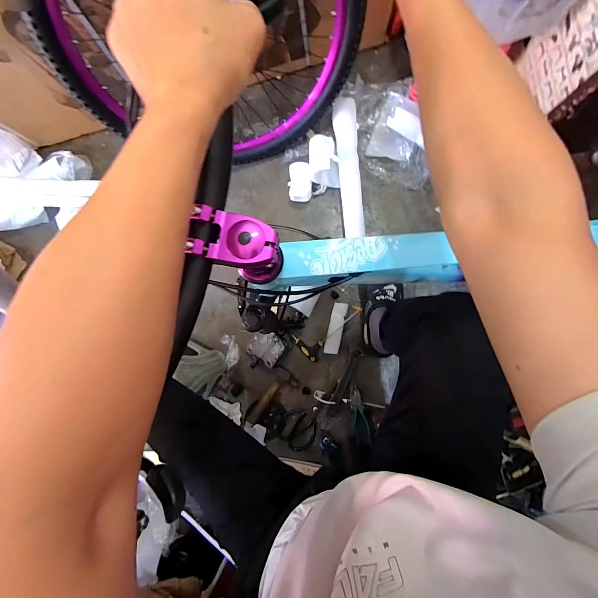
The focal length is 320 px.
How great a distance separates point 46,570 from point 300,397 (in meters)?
0.833

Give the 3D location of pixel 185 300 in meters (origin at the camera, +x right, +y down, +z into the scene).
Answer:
(-0.092, 0.001, 0.262)

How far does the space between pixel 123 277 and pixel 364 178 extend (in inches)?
36.23

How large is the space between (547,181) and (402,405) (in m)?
0.387

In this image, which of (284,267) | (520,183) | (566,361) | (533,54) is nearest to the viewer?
(566,361)

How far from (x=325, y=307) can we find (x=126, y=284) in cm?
78.9

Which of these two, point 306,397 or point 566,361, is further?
point 306,397

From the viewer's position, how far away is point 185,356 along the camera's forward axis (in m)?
0.823

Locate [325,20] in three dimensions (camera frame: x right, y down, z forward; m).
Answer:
(0.067, -0.702, 0.810)

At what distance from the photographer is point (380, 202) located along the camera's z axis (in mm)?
969

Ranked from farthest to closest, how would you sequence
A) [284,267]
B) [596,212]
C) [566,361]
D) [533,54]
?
[596,212] → [533,54] → [284,267] → [566,361]

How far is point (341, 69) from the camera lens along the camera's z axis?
2.535 ft

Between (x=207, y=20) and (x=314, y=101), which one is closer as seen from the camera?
(x=207, y=20)

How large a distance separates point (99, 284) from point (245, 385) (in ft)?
2.690

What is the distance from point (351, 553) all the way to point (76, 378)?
242 mm

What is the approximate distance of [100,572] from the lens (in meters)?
0.148

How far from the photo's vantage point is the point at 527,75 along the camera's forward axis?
2.663 feet

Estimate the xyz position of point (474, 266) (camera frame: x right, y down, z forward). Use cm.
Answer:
(13.1, -2.4, 24.0)

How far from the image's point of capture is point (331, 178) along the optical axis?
952 mm

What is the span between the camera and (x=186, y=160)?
20.4 centimetres

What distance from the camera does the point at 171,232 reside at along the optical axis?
197 mm

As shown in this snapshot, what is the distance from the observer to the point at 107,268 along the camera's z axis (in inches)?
6.44

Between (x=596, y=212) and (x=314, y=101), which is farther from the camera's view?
(x=596, y=212)
